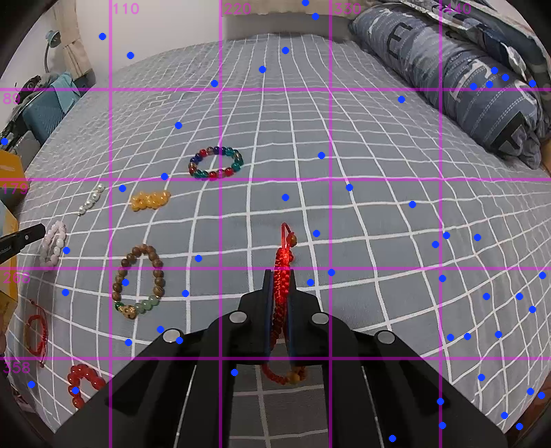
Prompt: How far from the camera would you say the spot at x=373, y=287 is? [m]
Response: Roughly 0.150 m

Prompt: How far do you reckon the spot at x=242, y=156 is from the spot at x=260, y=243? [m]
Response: Roughly 0.121 m

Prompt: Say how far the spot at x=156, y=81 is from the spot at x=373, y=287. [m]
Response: Roughly 0.844 m

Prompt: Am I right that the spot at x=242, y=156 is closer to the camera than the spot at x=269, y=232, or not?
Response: Nope

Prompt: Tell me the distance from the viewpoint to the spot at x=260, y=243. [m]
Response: Roughly 0.170 m

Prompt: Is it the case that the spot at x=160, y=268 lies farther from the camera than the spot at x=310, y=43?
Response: Nope

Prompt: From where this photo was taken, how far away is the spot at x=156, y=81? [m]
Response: Roughly 0.526 m

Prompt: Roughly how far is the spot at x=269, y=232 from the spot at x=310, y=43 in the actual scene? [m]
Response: Roughly 0.874 m

